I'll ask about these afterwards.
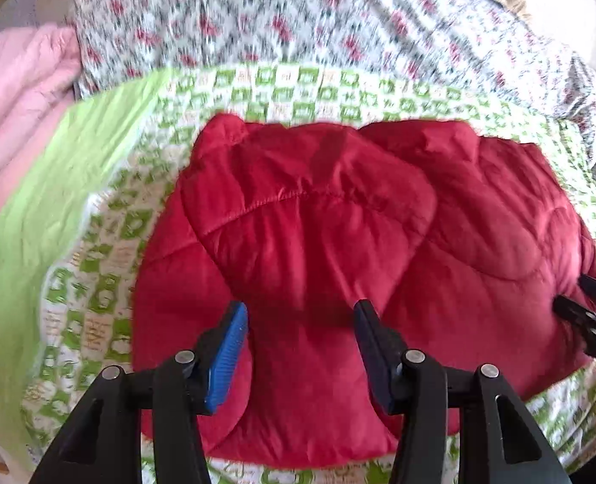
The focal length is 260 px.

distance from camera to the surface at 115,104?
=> About 0.39 m
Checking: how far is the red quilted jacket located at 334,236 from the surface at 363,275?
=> About 0.03 m
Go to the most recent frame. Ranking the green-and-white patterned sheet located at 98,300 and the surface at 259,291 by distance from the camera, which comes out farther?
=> The green-and-white patterned sheet located at 98,300
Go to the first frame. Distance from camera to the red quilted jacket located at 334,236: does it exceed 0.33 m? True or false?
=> False
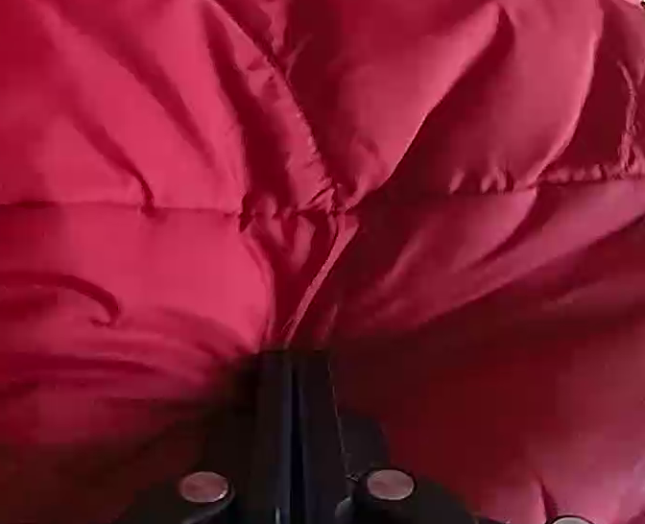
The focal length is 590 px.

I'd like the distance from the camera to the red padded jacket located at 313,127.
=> About 0.11 m
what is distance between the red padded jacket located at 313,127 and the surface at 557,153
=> About 0.06 m
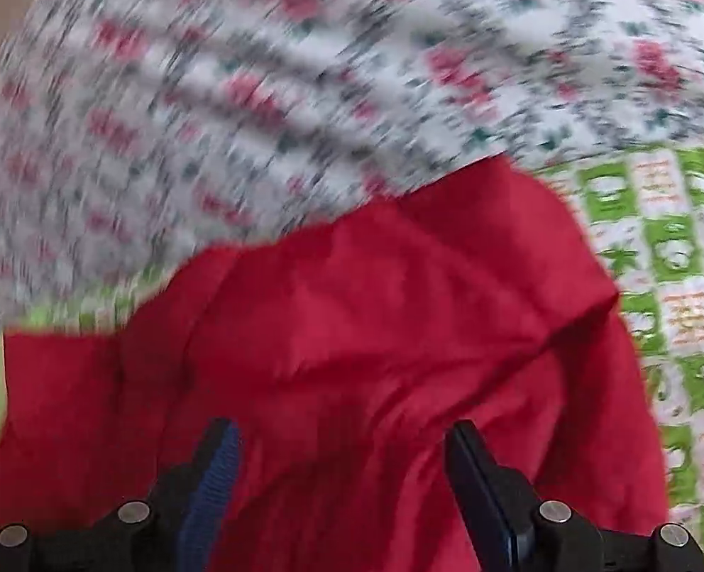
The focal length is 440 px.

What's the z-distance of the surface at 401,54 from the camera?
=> About 0.25 m
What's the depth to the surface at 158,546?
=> About 0.06 m
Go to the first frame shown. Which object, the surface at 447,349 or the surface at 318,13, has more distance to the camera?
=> The surface at 318,13
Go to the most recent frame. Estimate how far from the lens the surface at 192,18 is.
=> About 0.25 m
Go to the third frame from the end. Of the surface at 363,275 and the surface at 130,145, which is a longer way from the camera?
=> The surface at 130,145
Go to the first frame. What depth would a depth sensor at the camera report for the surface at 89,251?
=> About 0.25 m
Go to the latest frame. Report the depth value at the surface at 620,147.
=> About 0.26 m
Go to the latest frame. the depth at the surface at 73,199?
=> About 0.37 m
